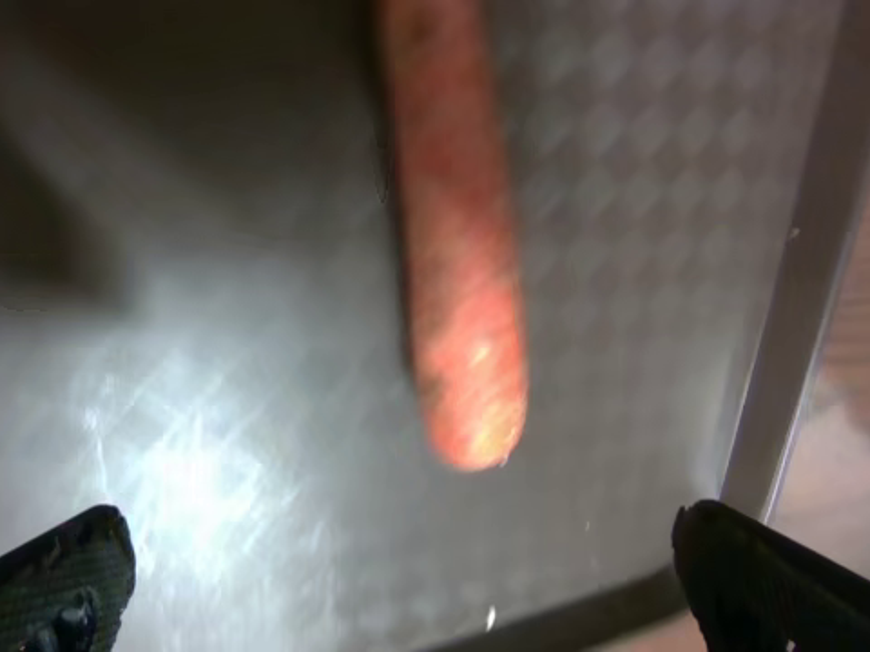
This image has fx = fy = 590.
The gripper's vertical error to the carrot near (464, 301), expressed in its own frame, is 1.8 centimetres up.
To center on the carrot, the arm must translate right.
